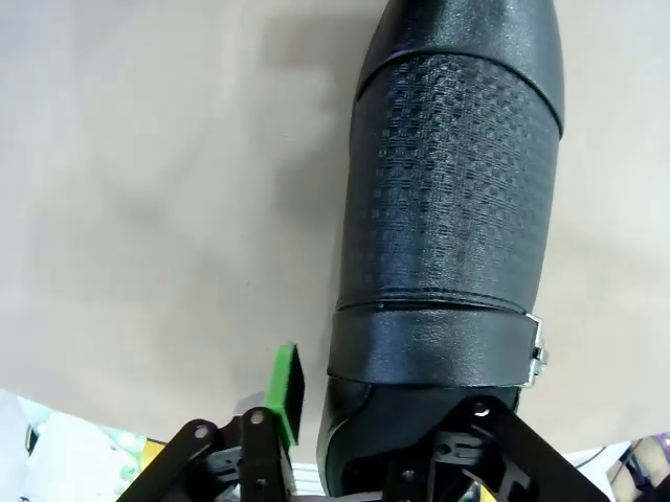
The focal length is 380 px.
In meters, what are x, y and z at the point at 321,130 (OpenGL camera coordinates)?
(-0.006, 0.052, -0.150)

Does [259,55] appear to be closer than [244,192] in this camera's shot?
Yes

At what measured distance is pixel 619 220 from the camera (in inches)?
6.78

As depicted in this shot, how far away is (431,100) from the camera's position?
10.3 cm

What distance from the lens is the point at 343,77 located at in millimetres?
141

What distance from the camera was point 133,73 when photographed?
0.439 feet

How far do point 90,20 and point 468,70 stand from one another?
0.519 ft

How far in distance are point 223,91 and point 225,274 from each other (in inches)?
3.36

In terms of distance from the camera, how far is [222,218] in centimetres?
16.6

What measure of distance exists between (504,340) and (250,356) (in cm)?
14.3

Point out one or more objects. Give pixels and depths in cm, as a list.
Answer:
- shoe (449, 208): 10.3 cm

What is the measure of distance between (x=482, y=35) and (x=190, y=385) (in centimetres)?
23.0

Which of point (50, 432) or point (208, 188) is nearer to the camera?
point (208, 188)

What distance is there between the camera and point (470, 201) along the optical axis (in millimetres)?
103

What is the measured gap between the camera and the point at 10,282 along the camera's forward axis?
177mm

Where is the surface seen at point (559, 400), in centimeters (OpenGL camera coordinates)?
(16.6, -10.6, -23.6)

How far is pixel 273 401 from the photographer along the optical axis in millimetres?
106

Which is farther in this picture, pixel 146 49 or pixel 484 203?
pixel 146 49
